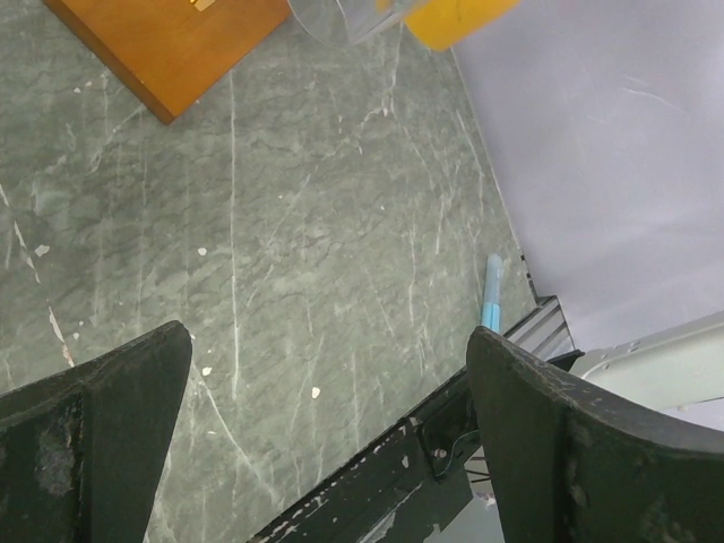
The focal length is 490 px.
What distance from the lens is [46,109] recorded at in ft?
1.070

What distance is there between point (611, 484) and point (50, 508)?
0.287ft

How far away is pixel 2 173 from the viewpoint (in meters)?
0.302

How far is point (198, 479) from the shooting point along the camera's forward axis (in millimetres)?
351

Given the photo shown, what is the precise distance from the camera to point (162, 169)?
37.5cm

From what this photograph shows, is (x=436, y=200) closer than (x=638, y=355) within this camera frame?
No

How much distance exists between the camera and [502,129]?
0.748 m

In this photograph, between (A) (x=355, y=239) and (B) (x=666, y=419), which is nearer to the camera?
(B) (x=666, y=419)

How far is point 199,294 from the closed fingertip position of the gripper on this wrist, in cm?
25.7

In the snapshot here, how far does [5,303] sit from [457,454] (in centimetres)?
43.9

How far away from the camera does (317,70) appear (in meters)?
0.509

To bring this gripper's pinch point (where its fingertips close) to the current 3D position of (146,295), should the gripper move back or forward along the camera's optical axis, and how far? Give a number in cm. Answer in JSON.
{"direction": "forward", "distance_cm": 20.1}

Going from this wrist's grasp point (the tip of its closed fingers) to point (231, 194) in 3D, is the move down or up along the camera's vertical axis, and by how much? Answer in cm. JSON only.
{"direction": "up", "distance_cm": 8.4}

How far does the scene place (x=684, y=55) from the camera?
0.575 metres

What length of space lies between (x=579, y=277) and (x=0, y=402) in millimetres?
763

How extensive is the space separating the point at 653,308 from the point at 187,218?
62.6 cm

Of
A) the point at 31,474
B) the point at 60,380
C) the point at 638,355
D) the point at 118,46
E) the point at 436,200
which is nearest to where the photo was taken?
the point at 31,474

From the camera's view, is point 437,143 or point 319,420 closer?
point 319,420

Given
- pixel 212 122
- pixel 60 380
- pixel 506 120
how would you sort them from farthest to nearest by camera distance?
pixel 506 120 → pixel 212 122 → pixel 60 380

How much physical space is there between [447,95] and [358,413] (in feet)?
1.457

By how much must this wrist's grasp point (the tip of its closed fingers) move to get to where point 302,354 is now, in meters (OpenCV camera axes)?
(-0.042, 0.056, 0.284)

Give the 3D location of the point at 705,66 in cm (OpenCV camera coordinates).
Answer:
(39.3, -23.5, 56.7)

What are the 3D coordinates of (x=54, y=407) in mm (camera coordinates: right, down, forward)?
(-52, 23, 80)

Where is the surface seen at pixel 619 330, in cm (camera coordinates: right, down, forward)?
(37.8, 8.7, 72.5)

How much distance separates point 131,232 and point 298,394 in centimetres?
19.0

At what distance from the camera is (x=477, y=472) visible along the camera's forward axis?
21.98 inches

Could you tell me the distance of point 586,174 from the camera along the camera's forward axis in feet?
2.259
